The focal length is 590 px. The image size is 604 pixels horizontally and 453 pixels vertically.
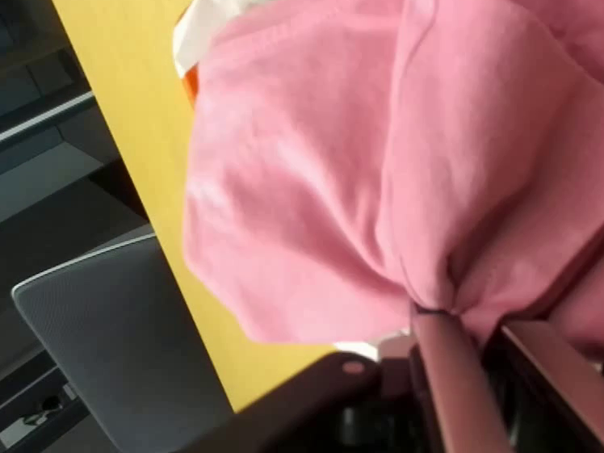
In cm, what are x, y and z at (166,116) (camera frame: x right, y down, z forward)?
(-12.9, -10.5, 58.4)

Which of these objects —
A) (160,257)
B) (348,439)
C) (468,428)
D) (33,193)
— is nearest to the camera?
(468,428)

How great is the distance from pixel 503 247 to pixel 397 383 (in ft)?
0.132

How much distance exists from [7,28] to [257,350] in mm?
3430

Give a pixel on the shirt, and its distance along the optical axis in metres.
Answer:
(496, 135), 0.127 metres

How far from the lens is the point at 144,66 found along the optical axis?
555 mm

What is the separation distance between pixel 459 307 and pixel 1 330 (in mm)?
3184

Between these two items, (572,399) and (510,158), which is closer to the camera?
(572,399)

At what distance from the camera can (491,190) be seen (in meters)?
0.127

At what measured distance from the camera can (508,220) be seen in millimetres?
132

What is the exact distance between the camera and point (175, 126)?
22.96 inches

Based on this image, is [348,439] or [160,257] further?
[160,257]

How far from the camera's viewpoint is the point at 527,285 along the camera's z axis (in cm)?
12.8

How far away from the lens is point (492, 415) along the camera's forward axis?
0.308 ft

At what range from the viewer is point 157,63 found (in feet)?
1.750

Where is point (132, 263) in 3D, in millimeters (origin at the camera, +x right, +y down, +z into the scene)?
(-242, 54, 867)

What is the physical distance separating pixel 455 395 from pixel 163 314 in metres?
0.884

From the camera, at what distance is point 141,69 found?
56.5 cm
